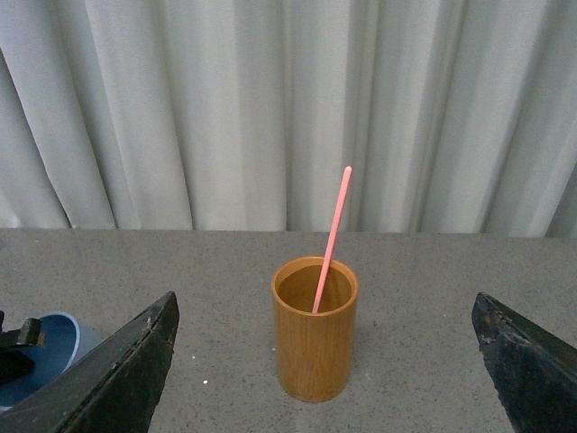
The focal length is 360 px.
Which of the spot at x=205, y=135 or the spot at x=388, y=402 is the shorter distance from the camera? Format: JSON -> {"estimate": "spot at x=388, y=402"}
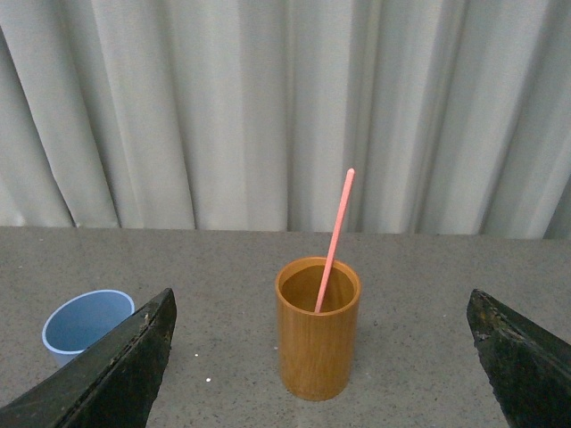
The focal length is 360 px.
Which of the spot at x=67, y=407 or the spot at x=10, y=316 is the shorter distance from the camera? Format: JSON -> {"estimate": "spot at x=67, y=407"}
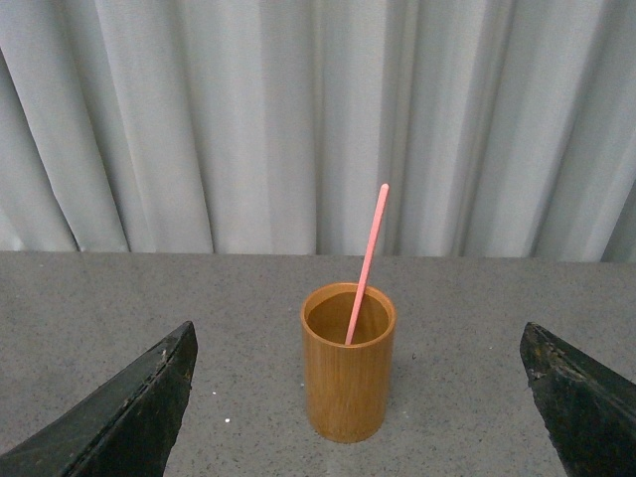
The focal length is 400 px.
Which of the spot at x=230, y=63 or the spot at x=199, y=381 is the shorter distance from the camera? Format: JSON -> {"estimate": "spot at x=199, y=381"}
